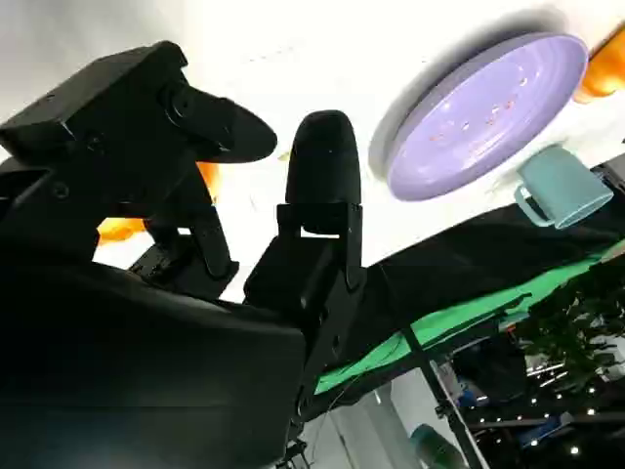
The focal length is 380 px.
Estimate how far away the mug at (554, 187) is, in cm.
53.9
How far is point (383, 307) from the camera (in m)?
0.879
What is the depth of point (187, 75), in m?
0.209
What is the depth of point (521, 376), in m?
2.970
